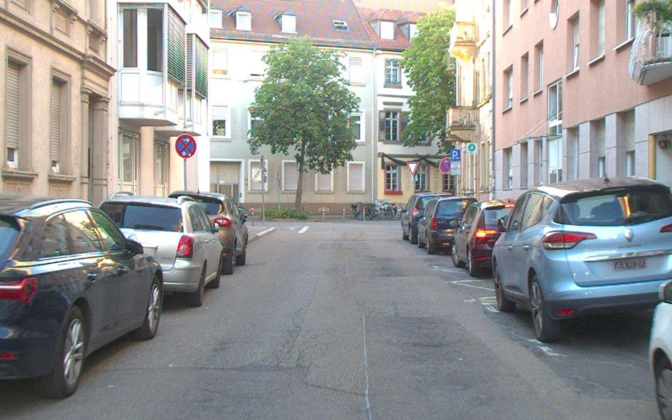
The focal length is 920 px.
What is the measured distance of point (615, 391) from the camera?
724 cm

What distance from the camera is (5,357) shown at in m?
6.26

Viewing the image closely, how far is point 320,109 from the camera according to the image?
58.3m

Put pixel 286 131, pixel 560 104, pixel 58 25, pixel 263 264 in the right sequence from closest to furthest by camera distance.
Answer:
pixel 58 25 < pixel 263 264 < pixel 560 104 < pixel 286 131

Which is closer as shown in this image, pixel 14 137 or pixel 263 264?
pixel 14 137

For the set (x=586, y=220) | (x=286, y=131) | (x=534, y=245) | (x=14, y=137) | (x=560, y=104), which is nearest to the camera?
(x=586, y=220)

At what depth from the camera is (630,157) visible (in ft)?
64.4

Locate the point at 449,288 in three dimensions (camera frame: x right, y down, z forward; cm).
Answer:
(190, 124, 1531)

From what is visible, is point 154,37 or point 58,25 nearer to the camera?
point 58,25

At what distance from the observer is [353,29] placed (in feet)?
229

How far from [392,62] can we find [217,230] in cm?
5539

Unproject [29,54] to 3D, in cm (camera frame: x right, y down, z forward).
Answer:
(-575, -278, 1732)

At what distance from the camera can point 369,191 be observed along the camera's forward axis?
225 ft

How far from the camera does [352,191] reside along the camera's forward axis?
6803 centimetres

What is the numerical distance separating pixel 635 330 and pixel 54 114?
12969 mm

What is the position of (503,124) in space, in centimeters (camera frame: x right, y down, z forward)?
(624, -307, 3413)

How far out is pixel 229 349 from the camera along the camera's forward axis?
929cm

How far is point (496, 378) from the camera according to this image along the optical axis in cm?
773

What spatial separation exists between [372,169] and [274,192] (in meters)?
7.81

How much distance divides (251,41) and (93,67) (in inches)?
1742

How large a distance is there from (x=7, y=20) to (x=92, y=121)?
6.68 m

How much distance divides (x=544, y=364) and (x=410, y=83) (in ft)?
190

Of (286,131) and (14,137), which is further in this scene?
(286,131)
